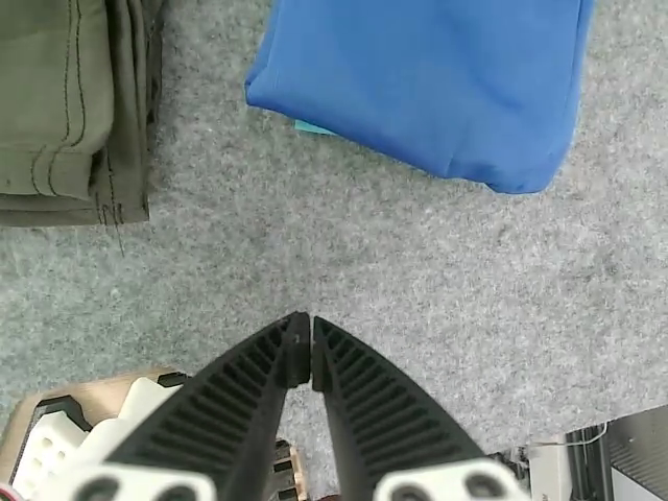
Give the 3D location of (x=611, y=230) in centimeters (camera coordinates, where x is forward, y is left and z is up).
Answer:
(28.8, -16.3, 1.3)

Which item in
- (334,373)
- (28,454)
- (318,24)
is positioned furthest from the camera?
(28,454)

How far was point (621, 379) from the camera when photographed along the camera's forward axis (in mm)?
307

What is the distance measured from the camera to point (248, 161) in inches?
9.10

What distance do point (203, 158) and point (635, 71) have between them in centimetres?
25.1

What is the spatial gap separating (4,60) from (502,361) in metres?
0.296

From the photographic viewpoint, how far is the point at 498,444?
292 mm

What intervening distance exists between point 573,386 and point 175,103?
0.283 m

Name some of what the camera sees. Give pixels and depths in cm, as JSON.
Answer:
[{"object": "olive shirt", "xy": [51, 94], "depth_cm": 20.7}, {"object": "blue shirt", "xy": [429, 74], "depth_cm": 20.3}]

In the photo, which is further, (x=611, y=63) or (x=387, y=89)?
(x=611, y=63)

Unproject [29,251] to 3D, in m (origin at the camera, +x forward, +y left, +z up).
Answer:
(0.215, 0.143, 0.000)

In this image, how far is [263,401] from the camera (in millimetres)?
98

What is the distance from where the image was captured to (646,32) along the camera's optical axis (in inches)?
10.77

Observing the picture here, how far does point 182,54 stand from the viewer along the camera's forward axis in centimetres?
21.7

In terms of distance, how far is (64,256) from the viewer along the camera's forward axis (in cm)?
21.8

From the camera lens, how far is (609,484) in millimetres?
979

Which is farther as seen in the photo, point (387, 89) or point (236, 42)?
point (236, 42)

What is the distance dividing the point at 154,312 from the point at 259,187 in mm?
80
